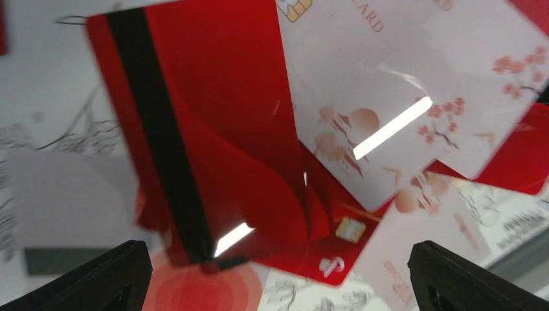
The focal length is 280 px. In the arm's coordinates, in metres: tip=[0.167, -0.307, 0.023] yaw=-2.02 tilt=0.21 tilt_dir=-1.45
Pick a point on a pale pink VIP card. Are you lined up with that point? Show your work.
Pale pink VIP card: pixel (428, 215)
Going straight down, the gripper lands at: (275, 235)
Error right in the image ≈ 0.066 m
Error up in the image ≈ 0.001 m
Image right, in the arm's axes = (cos(yaw), sin(yaw)) = (cos(-2.02), sin(-2.02)) = (-0.434, -0.901)
Image up, in the arm's axes = (-sin(yaw), cos(yaw)) = (0.901, -0.434)
Move = error right × image right + error up × image up = 0.066 × (-0.434, -0.901) + 0.001 × (0.901, -0.434) = (-0.028, -0.060) m
New position = tip + move = (0.167, -0.307) + (-0.028, -0.060) = (0.139, -0.367) m
Distance to move = √((-0.028)² + (-0.060)²) = 0.066 m
Lined up (within 0.02 m)? 0.066 ≥ 0.02, so no
